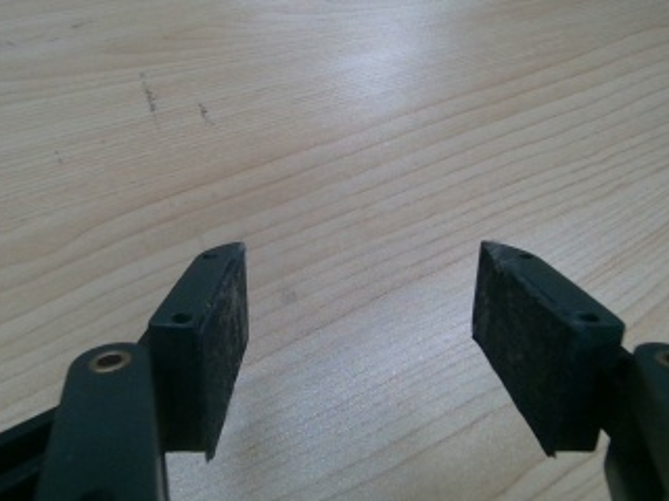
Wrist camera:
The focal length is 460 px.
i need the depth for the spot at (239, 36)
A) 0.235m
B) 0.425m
A
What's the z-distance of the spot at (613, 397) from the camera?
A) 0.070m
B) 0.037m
A
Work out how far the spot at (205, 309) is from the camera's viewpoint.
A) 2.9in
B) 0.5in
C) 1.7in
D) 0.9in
A
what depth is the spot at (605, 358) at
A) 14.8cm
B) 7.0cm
B
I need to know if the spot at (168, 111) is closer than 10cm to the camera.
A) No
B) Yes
A
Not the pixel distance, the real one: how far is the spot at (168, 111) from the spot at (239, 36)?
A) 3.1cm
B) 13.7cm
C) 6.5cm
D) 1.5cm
C
